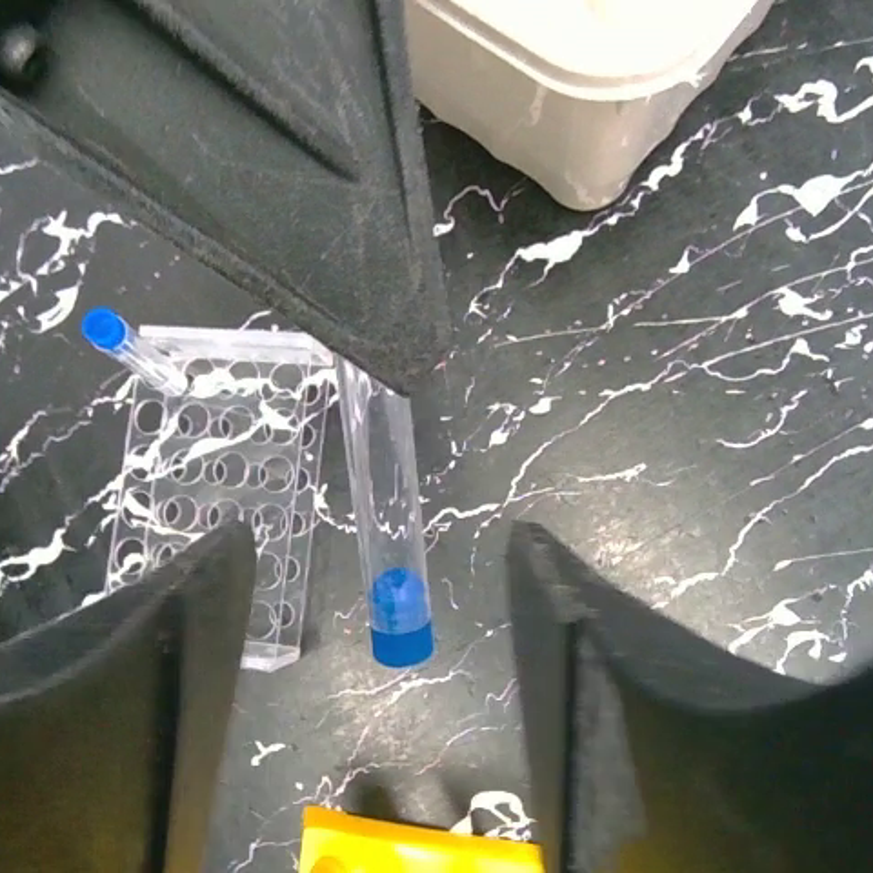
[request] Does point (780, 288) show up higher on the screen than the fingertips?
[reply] yes
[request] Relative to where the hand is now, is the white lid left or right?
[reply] right
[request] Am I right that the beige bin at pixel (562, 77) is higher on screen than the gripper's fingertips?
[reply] yes
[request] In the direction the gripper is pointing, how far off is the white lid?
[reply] 115 millimetres
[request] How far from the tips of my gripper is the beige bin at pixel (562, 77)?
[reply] 129 millimetres
